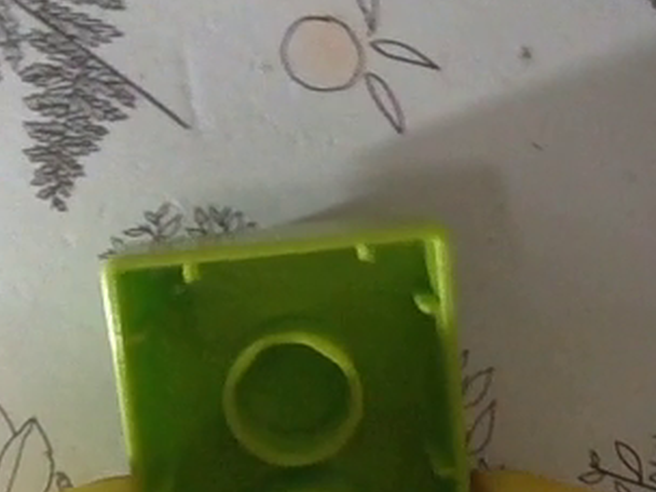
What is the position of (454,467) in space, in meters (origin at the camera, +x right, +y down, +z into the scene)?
(0.012, 0.021, 0.084)

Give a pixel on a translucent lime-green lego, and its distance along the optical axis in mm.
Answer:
(298,454), 81 mm

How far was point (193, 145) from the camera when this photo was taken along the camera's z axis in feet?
0.29

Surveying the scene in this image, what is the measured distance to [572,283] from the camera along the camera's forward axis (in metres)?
0.09

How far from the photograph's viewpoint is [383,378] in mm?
84

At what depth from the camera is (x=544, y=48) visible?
0.09 m

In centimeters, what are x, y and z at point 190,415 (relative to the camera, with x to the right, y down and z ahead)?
(-1.4, 1.7, 8.4)

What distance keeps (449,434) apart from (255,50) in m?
0.04

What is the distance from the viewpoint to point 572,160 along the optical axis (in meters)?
0.09

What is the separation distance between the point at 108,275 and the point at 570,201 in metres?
0.05

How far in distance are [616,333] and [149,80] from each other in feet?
0.19

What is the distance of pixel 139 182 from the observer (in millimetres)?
89

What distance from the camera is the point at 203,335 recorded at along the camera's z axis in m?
0.08

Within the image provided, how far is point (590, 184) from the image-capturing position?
91 mm

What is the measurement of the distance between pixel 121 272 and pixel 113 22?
0.03m
